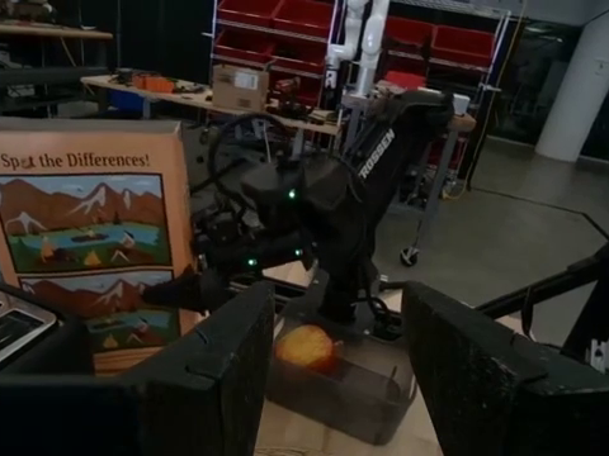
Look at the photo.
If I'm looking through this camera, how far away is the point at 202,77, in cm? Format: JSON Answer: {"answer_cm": 386.0}
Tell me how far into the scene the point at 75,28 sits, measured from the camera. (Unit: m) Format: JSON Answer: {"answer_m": 3.509}
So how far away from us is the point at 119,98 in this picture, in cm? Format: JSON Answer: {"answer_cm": 307.6}
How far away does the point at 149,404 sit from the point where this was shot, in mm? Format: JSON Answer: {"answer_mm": 38}
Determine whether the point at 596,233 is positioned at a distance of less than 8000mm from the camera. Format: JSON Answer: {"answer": true}
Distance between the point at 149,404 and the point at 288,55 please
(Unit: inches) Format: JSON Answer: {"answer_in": 160.9}
